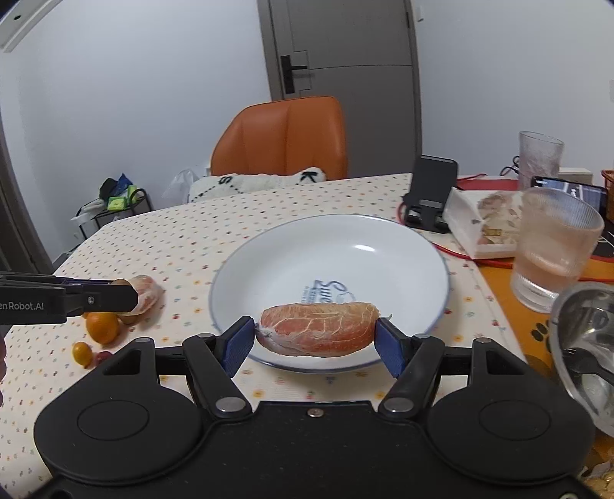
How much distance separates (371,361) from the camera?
165 millimetres

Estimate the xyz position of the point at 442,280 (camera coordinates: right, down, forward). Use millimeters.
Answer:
(102, 22, 214)

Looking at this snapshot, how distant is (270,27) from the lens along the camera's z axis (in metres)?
1.229

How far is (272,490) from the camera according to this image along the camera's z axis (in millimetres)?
34

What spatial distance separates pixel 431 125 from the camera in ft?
4.617

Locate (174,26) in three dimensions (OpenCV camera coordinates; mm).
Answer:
(-858, -1378, 1165)

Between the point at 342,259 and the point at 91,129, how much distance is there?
7.187 ft

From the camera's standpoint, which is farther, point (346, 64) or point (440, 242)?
point (346, 64)

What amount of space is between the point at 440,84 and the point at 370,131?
21.33 inches

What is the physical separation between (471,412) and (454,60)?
139.7 cm

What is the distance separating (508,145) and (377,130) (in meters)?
0.946

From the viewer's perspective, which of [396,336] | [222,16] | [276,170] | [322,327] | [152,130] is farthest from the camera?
[152,130]

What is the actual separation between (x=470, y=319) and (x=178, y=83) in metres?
1.872

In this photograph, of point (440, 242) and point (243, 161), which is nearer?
point (440, 242)

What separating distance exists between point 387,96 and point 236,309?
1.646 m

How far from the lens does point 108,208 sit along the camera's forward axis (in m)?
1.540

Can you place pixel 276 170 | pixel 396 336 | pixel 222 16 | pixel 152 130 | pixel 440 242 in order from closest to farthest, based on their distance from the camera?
1. pixel 396 336
2. pixel 440 242
3. pixel 276 170
4. pixel 222 16
5. pixel 152 130

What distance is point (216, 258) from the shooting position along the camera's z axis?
353mm

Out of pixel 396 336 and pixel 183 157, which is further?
pixel 183 157

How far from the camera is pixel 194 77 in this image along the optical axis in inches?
54.11

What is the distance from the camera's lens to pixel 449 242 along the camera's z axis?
1.045 feet

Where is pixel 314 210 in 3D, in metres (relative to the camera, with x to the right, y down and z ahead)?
(-0.002, -0.065, 0.429)

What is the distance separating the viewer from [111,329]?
23.5cm
